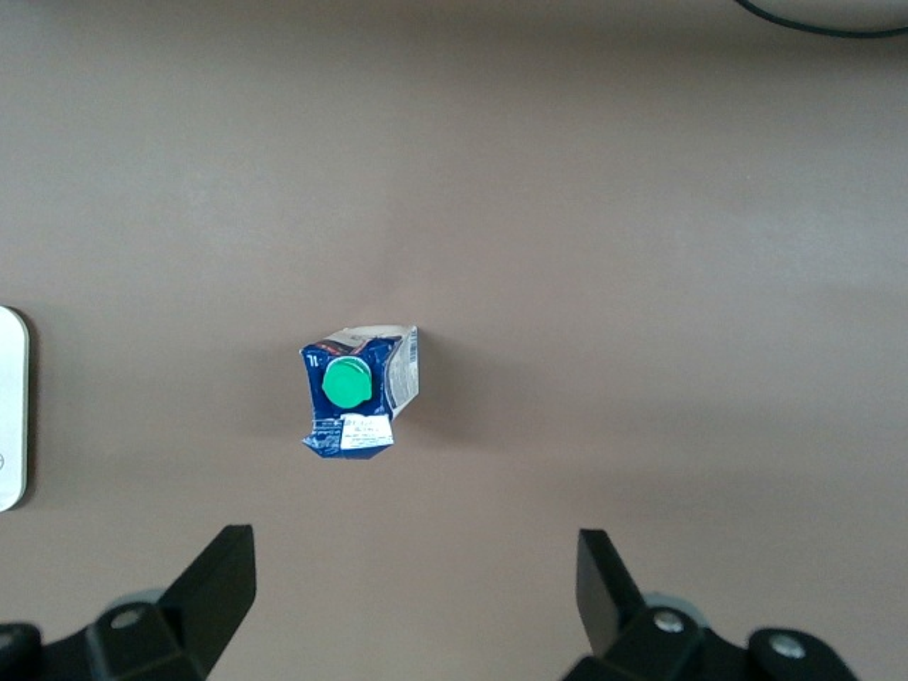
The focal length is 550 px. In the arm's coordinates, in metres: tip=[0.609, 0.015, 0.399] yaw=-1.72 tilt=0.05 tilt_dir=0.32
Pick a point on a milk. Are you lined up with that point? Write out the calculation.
Milk: at (359, 399)
Where the gripper would land: (452, 374)
Error right in the image ≈ -0.057 m
Error up in the image ≈ 0.008 m (measured parallel to the ground, though from here the point appears below the landing spot)
Image right, in the arm's axes = (cos(yaw), sin(yaw)) = (cos(-1.72), sin(-1.72)) = (-0.149, -0.989)
Image up, in the arm's axes = (-sin(yaw), cos(yaw)) = (0.989, -0.149)
Move = error right × image right + error up × image up = -0.057 × (-0.149, -0.989) + 0.008 × (0.989, -0.149) = (0.016, 0.055) m
New position = tip + move = (0.609, 0.015) + (0.016, 0.055) = (0.625, 0.070) m
Distance to move = √(0.016² + 0.055²) = 0.057 m
Lined up (within 0.02 m)? 0.057 ≥ 0.02, so no
